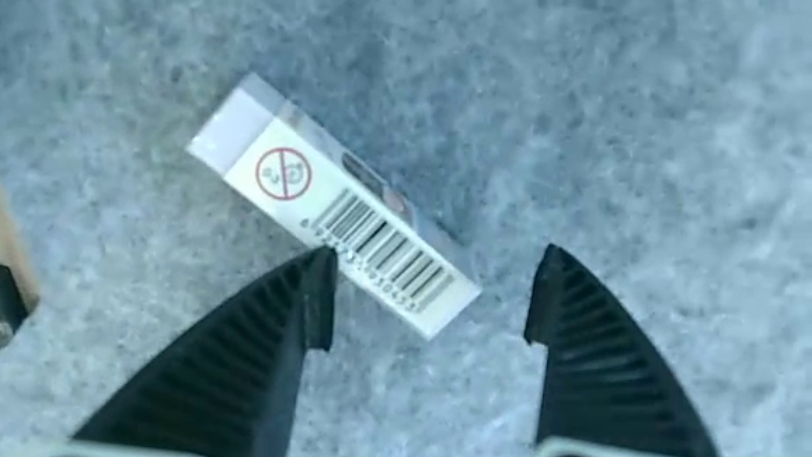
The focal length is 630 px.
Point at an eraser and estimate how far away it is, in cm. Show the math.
Pixel: (335, 208)
Opposite edges: (310, 247), (372, 169)
Size in pixels = √((372 - 310)² + (247 - 169)²) = 100 px
Physical size ≈ 1.9 cm
Depth = focal length · physical size / size in pixels = 630 · 1.9 / 100 = 12.0 cm
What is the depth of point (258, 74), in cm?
11.8
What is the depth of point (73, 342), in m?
0.134
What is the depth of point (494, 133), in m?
0.122
